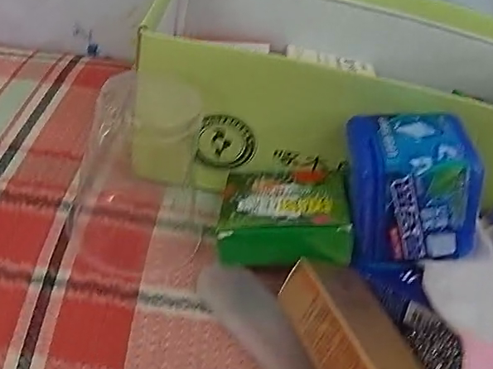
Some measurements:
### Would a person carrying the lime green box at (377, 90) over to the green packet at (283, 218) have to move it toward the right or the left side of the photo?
left

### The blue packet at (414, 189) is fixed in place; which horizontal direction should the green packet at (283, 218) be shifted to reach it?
right

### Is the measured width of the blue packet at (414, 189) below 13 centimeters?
Yes

